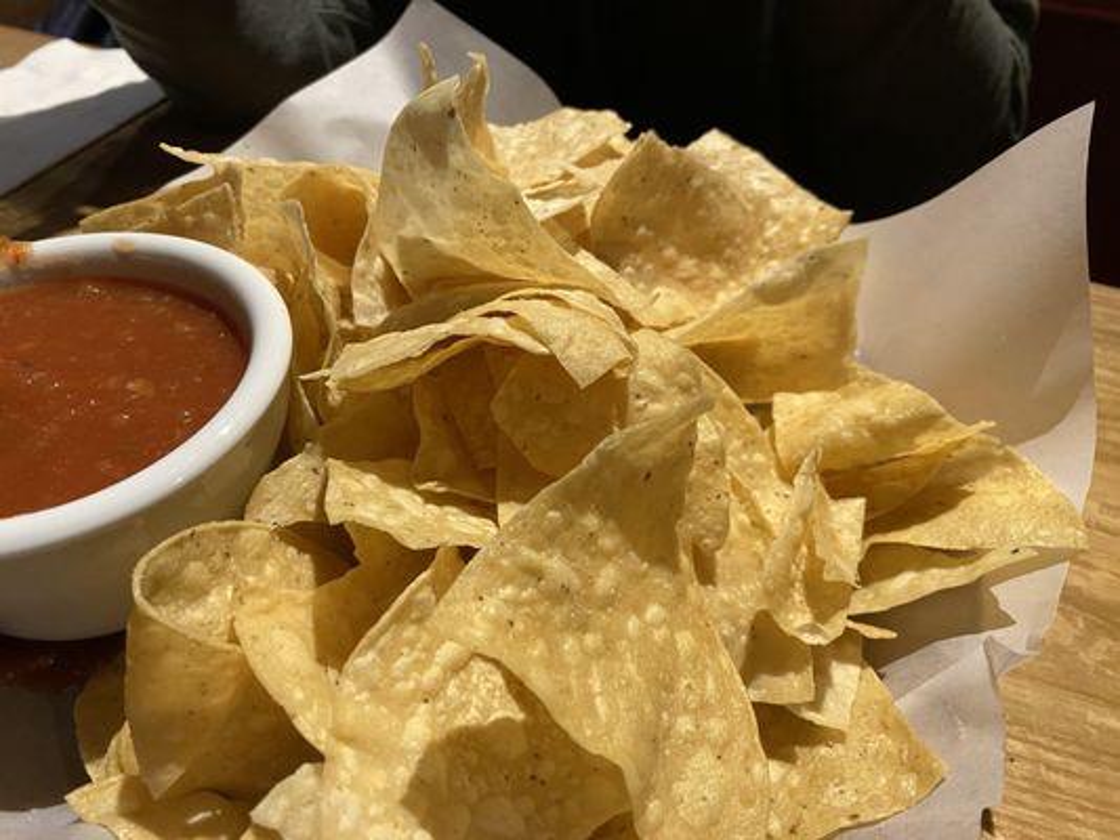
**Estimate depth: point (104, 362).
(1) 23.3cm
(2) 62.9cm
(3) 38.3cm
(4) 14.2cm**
(3)

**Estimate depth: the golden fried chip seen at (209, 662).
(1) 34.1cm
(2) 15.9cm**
(1)

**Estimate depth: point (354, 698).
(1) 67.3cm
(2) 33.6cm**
(2)

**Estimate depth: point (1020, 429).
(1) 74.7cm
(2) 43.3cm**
(2)

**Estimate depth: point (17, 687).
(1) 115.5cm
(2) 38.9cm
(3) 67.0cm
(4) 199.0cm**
(2)

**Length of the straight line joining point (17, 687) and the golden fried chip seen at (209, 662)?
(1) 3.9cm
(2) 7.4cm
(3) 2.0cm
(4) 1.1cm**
(2)

